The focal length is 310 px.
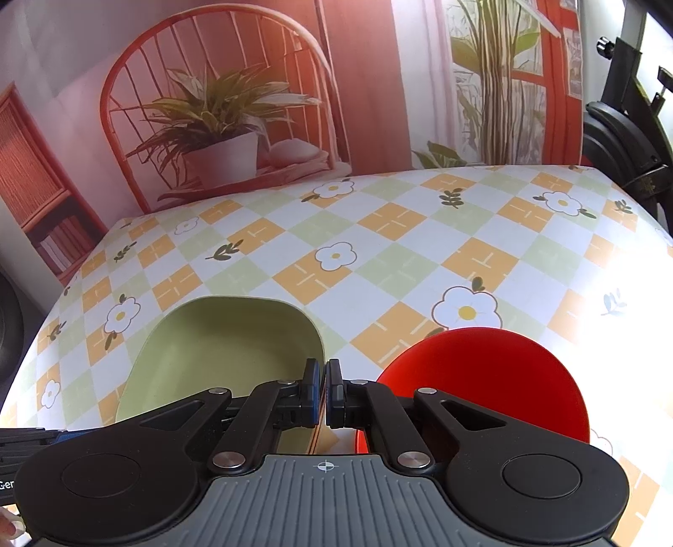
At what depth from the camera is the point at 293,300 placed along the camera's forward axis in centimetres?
28.2

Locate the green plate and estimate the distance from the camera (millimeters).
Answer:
(227, 357), 192 millimeters

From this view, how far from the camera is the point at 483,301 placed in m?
0.236

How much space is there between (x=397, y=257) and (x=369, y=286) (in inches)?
1.74

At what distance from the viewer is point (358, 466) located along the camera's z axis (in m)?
0.055

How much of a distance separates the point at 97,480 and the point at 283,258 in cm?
29.5

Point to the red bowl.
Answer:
(484,379)

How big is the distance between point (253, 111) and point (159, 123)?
0.169 metres

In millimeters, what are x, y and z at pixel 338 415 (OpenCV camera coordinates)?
(5, 39, 96)

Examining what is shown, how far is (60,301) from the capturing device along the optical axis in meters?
0.390

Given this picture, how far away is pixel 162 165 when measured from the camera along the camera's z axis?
499 mm

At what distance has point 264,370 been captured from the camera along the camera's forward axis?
0.600 ft

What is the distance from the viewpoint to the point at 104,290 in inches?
14.64

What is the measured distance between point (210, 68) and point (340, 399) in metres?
0.510

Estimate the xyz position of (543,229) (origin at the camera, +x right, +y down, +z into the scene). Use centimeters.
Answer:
(24.1, -7.1, 27.5)

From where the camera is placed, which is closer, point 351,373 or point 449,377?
point 449,377

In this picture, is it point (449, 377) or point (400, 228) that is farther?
point (400, 228)

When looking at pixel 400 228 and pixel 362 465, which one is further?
pixel 400 228

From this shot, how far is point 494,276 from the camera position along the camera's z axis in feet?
0.820
